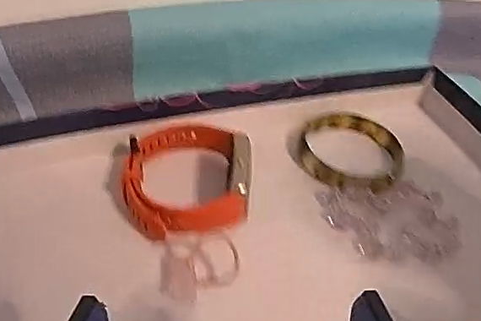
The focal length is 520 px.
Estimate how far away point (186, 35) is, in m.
0.327
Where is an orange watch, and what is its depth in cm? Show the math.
Pixel: (159, 220)
Edge pixels: (121, 192), (251, 167)
Span in the image = √((251 − 121)² + (192 − 167)²) = 132 px
Real span ≈ 6.0 cm
Distance from the camera = focal length × real span / span in the image = 520 × 6.0 / 132 = 23.6 cm
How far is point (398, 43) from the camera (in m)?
0.390
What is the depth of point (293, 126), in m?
0.298
